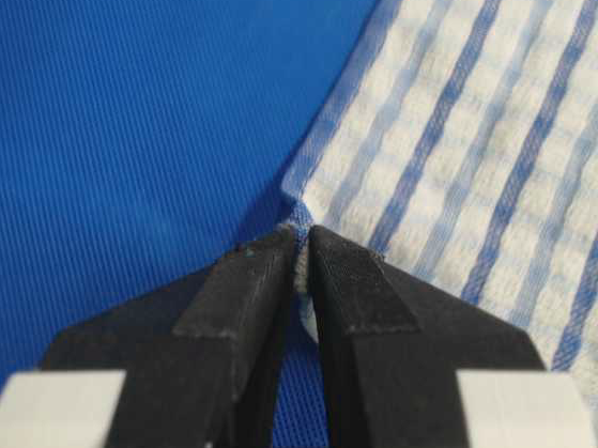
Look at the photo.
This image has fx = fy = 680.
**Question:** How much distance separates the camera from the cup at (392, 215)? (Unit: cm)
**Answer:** no cup in view

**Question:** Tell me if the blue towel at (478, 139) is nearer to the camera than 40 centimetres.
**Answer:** yes

